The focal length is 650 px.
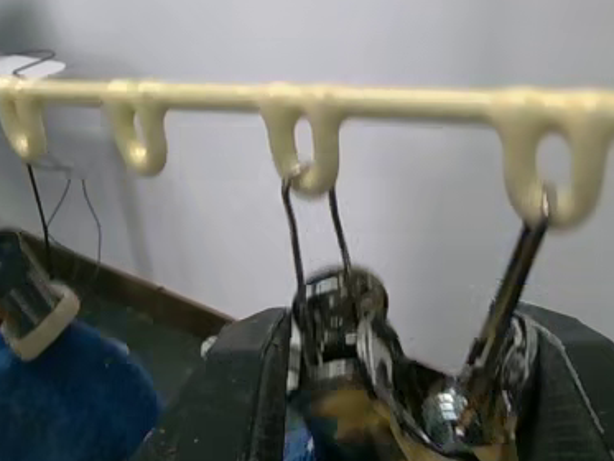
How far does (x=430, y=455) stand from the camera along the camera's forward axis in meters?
0.091

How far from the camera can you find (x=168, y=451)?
6.7 cm

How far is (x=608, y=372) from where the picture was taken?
2.88 inches

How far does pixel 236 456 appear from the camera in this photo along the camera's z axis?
2.55 inches

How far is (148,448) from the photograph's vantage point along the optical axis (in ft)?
0.225

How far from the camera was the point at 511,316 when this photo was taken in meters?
0.090

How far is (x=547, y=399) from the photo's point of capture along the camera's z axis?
8.2 cm

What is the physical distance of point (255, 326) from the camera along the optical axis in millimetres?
90
